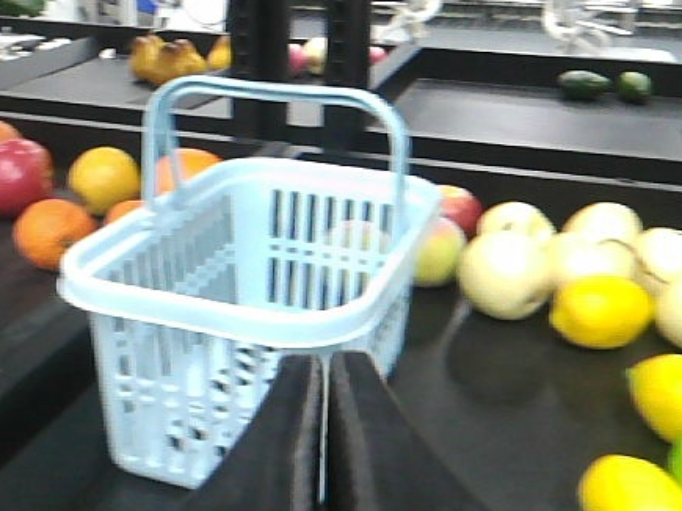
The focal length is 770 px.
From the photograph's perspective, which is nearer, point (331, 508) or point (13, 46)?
point (331, 508)

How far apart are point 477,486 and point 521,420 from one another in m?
0.087

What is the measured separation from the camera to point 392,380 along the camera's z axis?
2.093 ft

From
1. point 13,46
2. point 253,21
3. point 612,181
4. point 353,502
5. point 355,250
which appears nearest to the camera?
point 353,502

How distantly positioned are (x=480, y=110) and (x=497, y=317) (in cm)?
79.0

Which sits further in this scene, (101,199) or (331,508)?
(101,199)

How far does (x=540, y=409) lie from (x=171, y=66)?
1.182 metres

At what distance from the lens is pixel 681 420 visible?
1.791 feet

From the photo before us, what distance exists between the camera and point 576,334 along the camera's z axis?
677 millimetres

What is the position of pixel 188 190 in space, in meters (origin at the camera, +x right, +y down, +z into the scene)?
(-0.119, -0.051, 0.601)

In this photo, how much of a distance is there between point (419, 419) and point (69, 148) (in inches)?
28.70

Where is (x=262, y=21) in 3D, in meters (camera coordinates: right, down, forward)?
(-0.102, -0.306, 0.995)

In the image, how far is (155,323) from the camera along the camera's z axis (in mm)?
432

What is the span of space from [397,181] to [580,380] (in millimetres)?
264

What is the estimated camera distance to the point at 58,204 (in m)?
0.790

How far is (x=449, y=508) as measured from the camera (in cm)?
7.7

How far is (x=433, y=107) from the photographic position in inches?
57.11

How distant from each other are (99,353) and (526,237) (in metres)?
0.420

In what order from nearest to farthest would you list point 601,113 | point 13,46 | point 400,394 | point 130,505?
point 130,505 → point 400,394 → point 601,113 → point 13,46

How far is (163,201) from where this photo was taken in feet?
1.869

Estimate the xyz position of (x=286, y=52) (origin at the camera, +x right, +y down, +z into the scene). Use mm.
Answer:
(-75, -276, 1039)

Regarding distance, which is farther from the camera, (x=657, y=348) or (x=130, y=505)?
(x=657, y=348)

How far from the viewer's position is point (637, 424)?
595 mm
